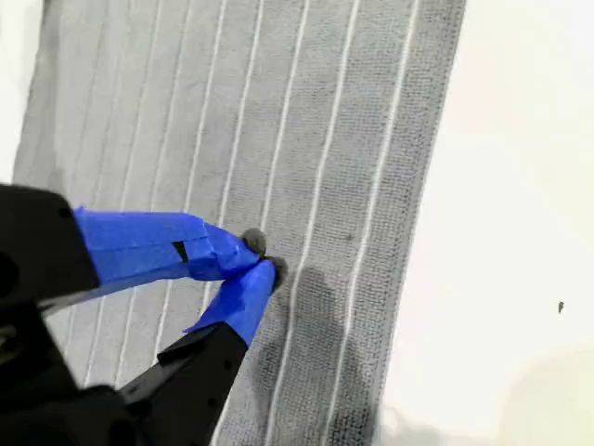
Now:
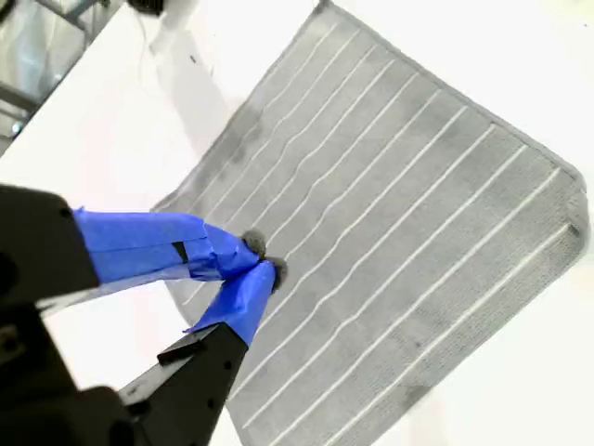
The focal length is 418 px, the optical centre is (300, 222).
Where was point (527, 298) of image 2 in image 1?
out of view
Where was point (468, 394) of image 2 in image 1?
out of view
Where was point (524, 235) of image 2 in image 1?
out of view
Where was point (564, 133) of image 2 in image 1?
out of view
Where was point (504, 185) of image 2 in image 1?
out of view
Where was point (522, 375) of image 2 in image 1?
out of view
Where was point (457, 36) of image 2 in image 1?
out of view
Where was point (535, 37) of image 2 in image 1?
out of view
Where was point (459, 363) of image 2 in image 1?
out of view
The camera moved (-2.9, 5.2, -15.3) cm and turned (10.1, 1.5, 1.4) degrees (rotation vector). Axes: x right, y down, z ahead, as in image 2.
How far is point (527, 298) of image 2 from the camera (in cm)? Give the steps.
In image 1: out of view, so can't triangulate
Depth ≈ 24.1 cm
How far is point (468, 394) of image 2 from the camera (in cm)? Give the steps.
In image 1: out of view, so can't triangulate
Depth ≈ 24.8 cm
